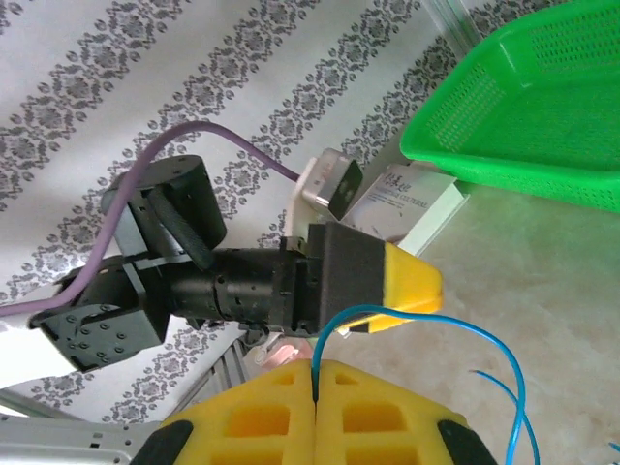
How far into the scene is the surface at (544,167), counting from the camera?

348 mm

Is the surface at (522,176) less than 500 mm away from where the picture was taken? True or false?

True

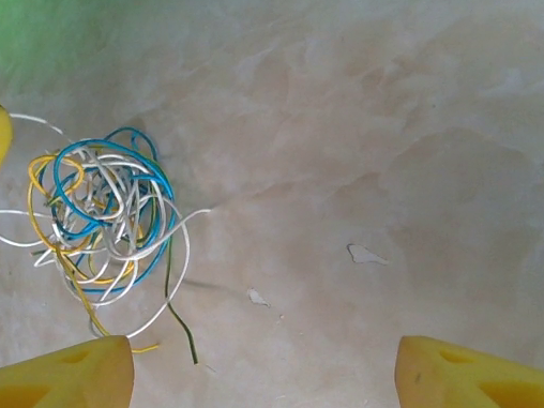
How far into the scene is the surface at (53,261), counting from the camera?

277 mm

Is the surface at (484,16) less than 230 mm away from where the picture was taken? True or false?

True

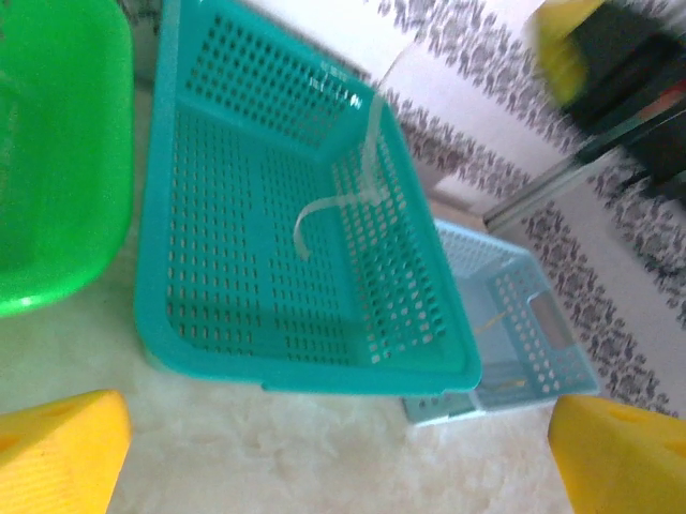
How far into the scene is the surface at (570,250), counting from the camera?

736 mm

Is the surface at (634,275) less than 1300 mm away from where the picture was taken? True or false?

True

